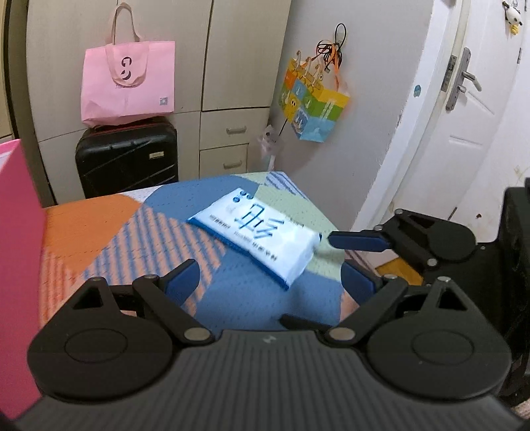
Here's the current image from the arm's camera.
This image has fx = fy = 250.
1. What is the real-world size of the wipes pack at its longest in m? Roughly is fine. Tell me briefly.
About 0.12 metres, I think.
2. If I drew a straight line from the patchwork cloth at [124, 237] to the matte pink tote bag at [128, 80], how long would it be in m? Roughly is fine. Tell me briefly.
Best guess: 0.64 metres.
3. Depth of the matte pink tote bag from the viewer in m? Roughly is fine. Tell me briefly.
Maybe 0.62 metres.
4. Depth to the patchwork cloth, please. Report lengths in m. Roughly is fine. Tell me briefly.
About 0.23 metres.
